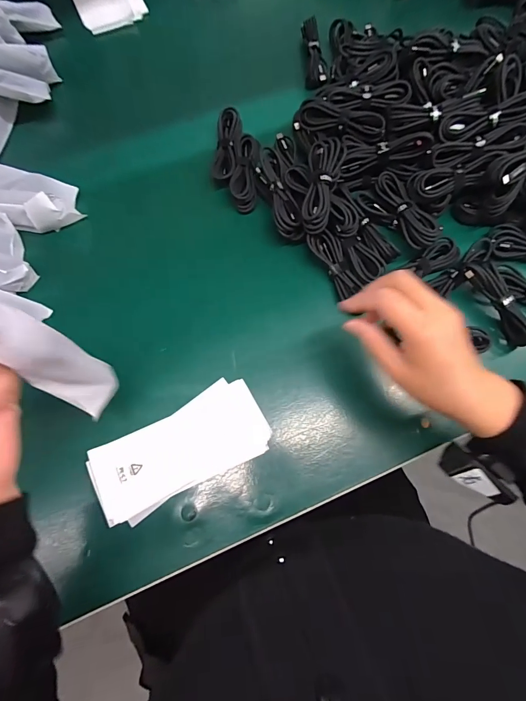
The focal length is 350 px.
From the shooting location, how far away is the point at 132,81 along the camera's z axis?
56.2 cm

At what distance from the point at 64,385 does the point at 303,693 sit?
243 mm

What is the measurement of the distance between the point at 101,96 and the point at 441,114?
0.49 m

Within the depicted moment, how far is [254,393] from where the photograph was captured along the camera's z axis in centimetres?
39.1

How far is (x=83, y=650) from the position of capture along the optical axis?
0.45 metres

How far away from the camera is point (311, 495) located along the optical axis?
14.25 inches

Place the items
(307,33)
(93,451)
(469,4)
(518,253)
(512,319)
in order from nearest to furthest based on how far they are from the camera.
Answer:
1. (93,451)
2. (512,319)
3. (518,253)
4. (307,33)
5. (469,4)

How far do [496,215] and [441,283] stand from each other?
10.7cm

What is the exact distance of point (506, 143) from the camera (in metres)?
0.40

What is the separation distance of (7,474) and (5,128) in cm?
48.1

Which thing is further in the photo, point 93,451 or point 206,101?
point 206,101

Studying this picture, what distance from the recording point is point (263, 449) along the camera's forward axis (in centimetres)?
37.5

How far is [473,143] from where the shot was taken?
1.340 feet

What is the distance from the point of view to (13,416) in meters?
0.24

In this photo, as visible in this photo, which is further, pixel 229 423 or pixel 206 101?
pixel 206 101

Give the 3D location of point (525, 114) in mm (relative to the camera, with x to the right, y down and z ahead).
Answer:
(298, -267, 401)

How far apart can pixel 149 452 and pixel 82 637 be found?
11.88 inches

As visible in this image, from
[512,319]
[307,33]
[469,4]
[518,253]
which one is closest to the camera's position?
[512,319]

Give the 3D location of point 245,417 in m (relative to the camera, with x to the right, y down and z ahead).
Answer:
(-0.019, 0.073, 0.383)

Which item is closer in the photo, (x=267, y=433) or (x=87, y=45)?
(x=267, y=433)

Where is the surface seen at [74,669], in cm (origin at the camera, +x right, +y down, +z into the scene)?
(-23.3, 39.5, 43.3)

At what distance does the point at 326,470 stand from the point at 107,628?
385 mm

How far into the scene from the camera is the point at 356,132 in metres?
0.44
